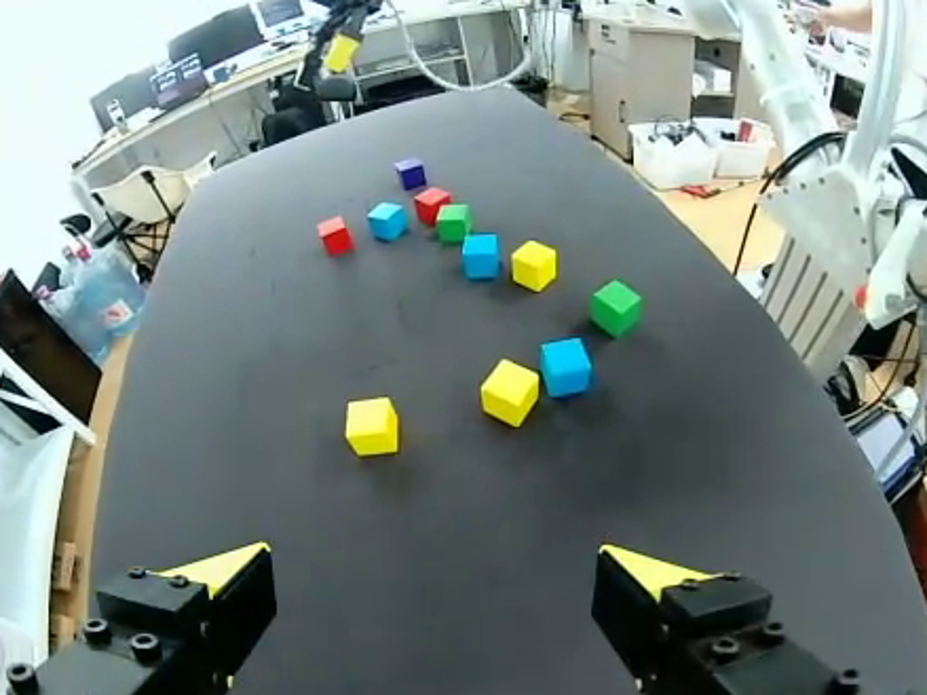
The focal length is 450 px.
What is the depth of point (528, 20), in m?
1.97
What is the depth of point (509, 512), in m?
0.28
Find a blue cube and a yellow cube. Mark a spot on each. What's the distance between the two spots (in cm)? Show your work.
Blue cube: at (564, 360), depth: about 31.0 cm
Yellow cube: at (512, 385), depth: about 30.5 cm
Difference in the image plane: about 4.4 cm
Depth difference = 31.0 - 30.5 = 0.5 cm
Distance = sqrt(difference in the image plane^2 + depth difference^2) = sqrt(4.4^2 + 0.5^2) = 4.4 cm
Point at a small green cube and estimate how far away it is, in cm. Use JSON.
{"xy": [615, 307], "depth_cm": 32.9}
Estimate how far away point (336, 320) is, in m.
0.42
